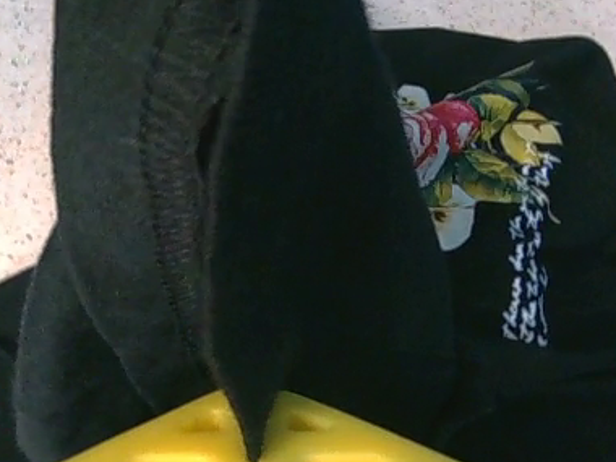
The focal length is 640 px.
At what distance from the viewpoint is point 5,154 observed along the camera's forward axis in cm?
33.8

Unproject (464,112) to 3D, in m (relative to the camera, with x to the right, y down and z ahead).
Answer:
(0.081, -0.062, 0.337)

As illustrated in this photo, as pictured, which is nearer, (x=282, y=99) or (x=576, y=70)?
(x=282, y=99)

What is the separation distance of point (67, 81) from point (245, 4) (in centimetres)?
2.7

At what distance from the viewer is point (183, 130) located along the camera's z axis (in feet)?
0.212

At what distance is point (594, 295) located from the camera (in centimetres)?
34.8

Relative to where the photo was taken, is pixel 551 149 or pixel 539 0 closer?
pixel 551 149

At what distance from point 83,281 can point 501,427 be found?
269mm

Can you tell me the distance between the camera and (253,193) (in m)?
0.066

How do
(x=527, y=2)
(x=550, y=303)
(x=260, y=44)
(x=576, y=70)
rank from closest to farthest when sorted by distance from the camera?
(x=260, y=44)
(x=550, y=303)
(x=576, y=70)
(x=527, y=2)

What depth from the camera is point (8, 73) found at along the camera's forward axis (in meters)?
0.359

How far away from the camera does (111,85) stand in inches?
2.58

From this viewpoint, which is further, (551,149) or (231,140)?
(551,149)

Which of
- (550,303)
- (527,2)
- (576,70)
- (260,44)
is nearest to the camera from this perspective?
(260,44)

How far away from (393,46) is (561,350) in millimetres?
209

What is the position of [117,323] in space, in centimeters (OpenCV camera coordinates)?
(-2.7, 1.3, 8.7)

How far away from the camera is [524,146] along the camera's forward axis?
0.356 m

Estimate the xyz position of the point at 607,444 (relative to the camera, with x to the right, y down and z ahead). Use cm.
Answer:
(14.2, 10.2, 32.3)

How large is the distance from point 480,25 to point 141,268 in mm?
423

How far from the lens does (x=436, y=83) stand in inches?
15.63

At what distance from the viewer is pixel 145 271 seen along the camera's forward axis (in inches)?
3.12

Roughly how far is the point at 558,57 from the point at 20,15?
331mm

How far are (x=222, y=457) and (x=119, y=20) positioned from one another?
0.159 ft
